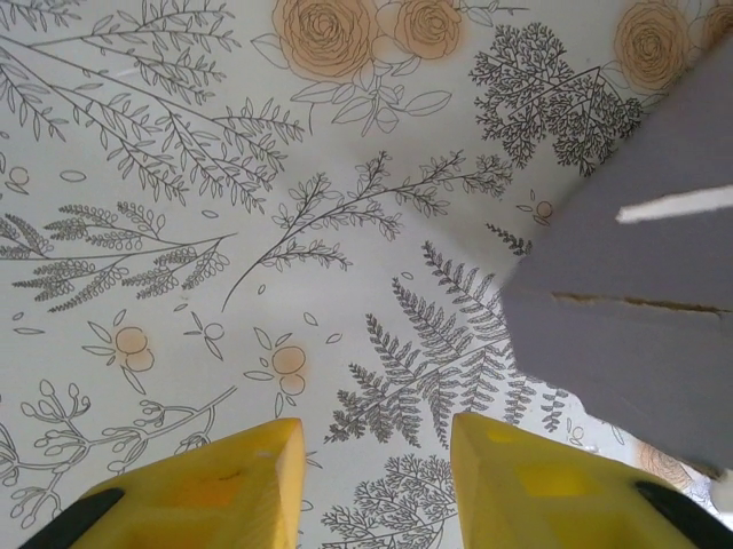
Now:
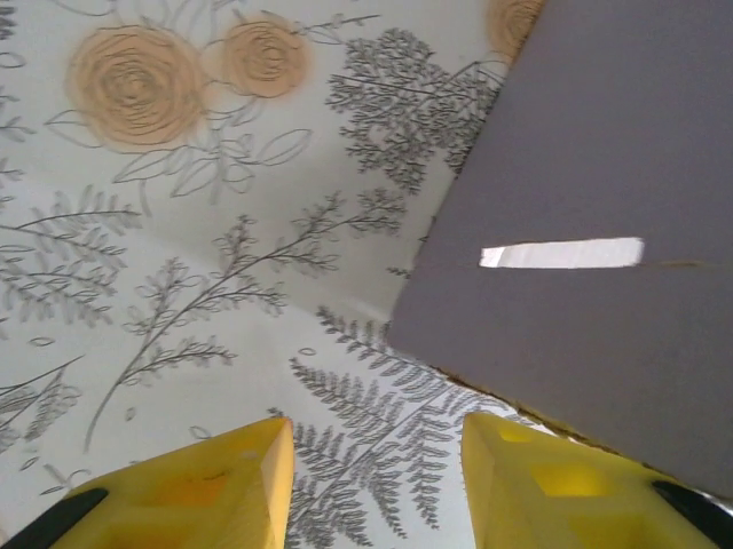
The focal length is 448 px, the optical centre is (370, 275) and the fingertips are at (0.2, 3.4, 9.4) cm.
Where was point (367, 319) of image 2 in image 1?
[460, 261]
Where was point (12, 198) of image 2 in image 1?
[212, 94]
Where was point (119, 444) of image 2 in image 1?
[248, 312]
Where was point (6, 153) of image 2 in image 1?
[216, 57]
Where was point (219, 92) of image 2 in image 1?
[387, 45]
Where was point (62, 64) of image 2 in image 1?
out of view
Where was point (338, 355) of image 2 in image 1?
[430, 284]
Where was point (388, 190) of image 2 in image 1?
[502, 159]
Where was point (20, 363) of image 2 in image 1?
[189, 227]
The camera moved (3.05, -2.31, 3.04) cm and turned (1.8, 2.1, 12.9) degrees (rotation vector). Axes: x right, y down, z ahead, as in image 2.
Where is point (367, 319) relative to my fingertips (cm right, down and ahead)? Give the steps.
Match in image 1: (460, 261)
Lens distortion: small
Without the rotation = (460, 261) rotated by (-1.8, -2.1, -12.9) degrees = (439, 257)
Shift in x = 439 - 367 = 72 px
Pixels from centre = 439 - 370 = 69 px
Depth = (focal length · move right - pixels from centre · move ahead) / shift = (448 · 3.05 - 69 · 3.04) / 72 = (1366.4 - 209.76) / 72 = 1156.64 / 72 = 16.1 cm
Right of the camera = (x - centre x) · depth / focal length = (367 - 370) · 16.1 / 448 = -0.1 cm
Down from the camera = (y - centre y) · depth / focal length = (319 - 275) · 16.1 / 448 = 1.6 cm
Offset = (right, down, depth) - fingertips = (-0.1, 1.6, 16.1) - (0.2, 3.4, 9.4) = (-0.3, -1.8, 6.7) cm
Is that point where the fingertips would close? no
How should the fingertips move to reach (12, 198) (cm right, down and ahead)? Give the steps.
Match in image 1: (212, 94)
Lens distortion: small
Without the rotation = (212, 94) rotated by (-1.8, -2.1, -12.9) degrees = (160, 149)
Shift in x = 160 - 12 = 148 px
Pixels from centre = 160 - 370 = -210 px
Depth = (focal length · move right - pixels from centre · move ahead) / shift = (448 · 3.05 - (-210) · 3.04) / 148 = (1366.4 - (-638.4)) / 148 = 2004.8 / 148 = 13.5 cm
Right of the camera = (x - centre x) · depth / focal length = (12 - 370) · 13.5 / 448 = -10.8 cm
Down from the camera = (y - centre y) · depth / focal length = (198 - 275) · 13.5 / 448 = -2.3 cm
Offset = (right, down, depth) - fingertips = (-10.8, -2.3, 13.5) - (0.2, 3.4, 9.4) = (-11.0, -5.7, 4.1) cm
Is that point where the fingertips would close? no
